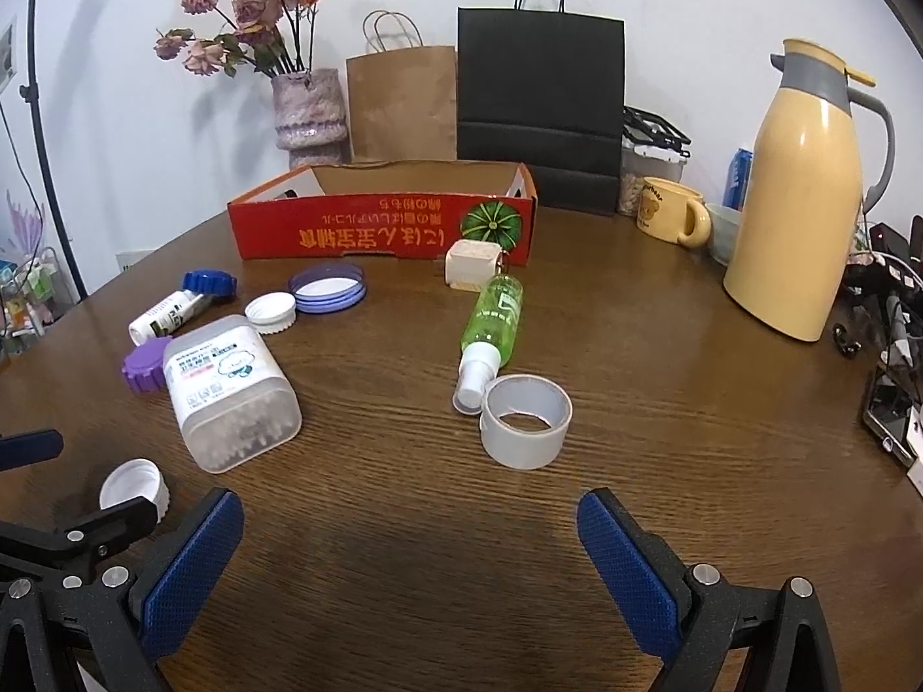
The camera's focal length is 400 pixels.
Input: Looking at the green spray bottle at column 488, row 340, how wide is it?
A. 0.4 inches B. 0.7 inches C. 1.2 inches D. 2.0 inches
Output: C
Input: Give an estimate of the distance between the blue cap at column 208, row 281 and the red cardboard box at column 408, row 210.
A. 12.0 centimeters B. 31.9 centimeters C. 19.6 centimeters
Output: C
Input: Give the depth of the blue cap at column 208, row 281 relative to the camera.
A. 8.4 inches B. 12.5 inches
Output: B
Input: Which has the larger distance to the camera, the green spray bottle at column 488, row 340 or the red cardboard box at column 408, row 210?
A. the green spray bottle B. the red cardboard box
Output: B
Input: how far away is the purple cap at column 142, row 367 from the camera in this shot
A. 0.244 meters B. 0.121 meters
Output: A
